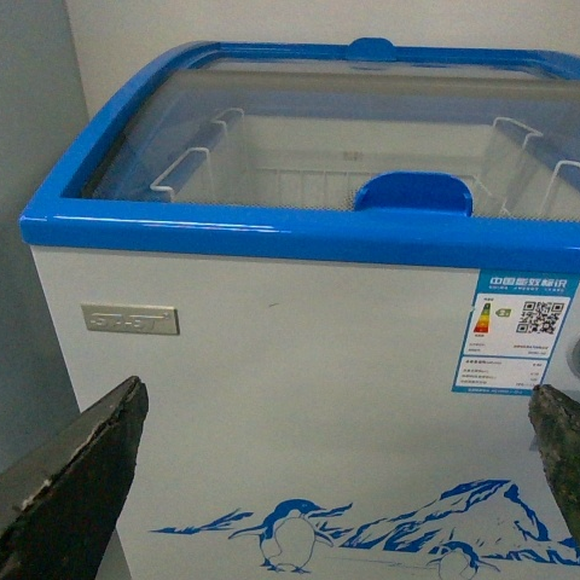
Prompt: If you want to line up with the fridge at (272, 222), is it a left or a right move?
Response: Left

Prompt: I need the approach-axis distance from the fingertips to the fridge at (272, 222).
Response: 0.210 meters

